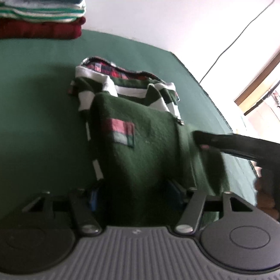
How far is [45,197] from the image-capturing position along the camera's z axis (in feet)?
0.271

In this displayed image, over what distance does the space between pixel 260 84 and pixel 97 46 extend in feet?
4.610

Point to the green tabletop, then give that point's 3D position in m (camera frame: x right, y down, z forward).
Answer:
[14, 112], at (-0.180, -0.041, 0.176)

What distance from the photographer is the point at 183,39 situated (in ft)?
2.072

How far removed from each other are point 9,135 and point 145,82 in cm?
26.0

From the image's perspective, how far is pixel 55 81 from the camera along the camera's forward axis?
9.65 inches

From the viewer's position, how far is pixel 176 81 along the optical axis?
47.5cm

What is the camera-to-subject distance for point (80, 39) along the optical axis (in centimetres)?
36.8

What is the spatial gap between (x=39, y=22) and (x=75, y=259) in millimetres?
462

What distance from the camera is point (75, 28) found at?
0.321 meters

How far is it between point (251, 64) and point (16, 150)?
1.392 meters

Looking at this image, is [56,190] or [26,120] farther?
[26,120]

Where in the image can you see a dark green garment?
(146, 140)

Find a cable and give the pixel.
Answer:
(229, 47)

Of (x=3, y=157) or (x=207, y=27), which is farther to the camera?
(x=207, y=27)

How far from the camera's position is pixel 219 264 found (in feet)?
0.125

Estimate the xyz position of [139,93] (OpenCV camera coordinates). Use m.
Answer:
(-0.001, -0.089, 0.296)

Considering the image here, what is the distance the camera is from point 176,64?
569mm

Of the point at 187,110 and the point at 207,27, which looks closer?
the point at 187,110

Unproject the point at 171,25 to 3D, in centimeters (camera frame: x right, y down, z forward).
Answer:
(13.6, -48.8, 54.4)
